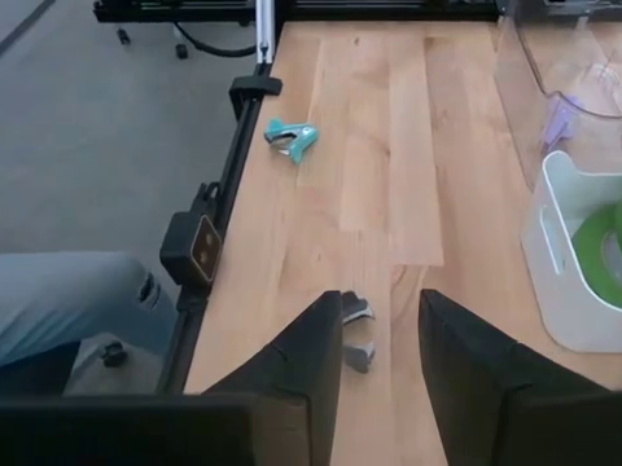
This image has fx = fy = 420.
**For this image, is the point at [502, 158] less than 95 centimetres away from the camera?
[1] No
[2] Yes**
[2]

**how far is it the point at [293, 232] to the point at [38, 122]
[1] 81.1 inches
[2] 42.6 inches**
[1]

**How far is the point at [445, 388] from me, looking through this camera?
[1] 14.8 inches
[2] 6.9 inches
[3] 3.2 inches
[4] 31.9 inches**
[3]

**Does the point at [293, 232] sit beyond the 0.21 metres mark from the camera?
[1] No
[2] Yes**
[2]

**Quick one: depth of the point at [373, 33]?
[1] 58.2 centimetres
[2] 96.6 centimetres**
[1]

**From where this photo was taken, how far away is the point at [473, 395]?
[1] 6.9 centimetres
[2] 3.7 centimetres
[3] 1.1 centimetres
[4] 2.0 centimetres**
[1]

